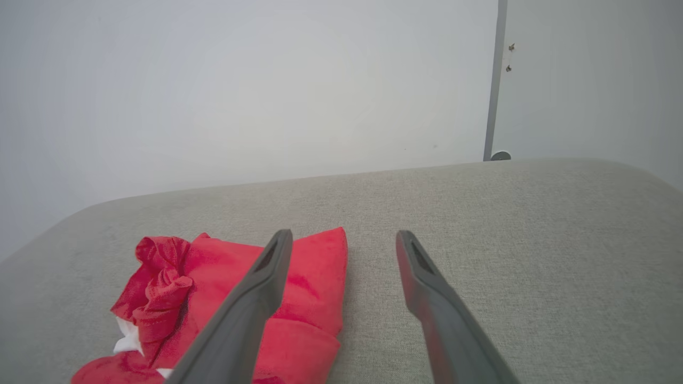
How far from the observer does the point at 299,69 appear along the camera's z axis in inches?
21.39

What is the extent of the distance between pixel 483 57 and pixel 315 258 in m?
0.498

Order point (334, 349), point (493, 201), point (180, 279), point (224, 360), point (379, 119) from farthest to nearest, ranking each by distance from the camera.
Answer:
point (379, 119) → point (493, 201) → point (180, 279) → point (334, 349) → point (224, 360)

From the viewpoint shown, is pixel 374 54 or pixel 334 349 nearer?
pixel 334 349

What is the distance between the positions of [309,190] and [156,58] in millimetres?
487

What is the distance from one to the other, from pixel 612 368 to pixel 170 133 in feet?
2.728

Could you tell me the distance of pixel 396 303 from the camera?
0.701 feet

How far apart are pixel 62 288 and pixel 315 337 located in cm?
37.9

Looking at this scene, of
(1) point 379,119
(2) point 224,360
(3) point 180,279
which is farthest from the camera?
(1) point 379,119

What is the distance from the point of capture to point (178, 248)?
262 mm

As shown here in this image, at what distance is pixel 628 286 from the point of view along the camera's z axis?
7.51 inches

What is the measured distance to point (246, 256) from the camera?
24.0 centimetres

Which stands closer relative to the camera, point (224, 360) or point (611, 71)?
point (224, 360)

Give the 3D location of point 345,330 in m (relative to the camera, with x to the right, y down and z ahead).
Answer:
(0.004, 0.110, 0.204)

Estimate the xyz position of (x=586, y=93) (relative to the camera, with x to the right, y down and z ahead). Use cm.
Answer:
(47.9, -18.9, 49.3)

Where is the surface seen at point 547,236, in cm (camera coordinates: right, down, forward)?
(19.6, 4.4, 24.5)

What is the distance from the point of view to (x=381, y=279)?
0.776ft

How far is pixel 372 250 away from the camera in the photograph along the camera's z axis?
0.266 m

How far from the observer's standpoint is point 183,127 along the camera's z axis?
650mm

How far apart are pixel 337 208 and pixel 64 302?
1.138 ft

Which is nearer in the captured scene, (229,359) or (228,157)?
(229,359)

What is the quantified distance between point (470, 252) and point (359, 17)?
17.78 inches

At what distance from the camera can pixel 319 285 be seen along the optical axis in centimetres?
18.9
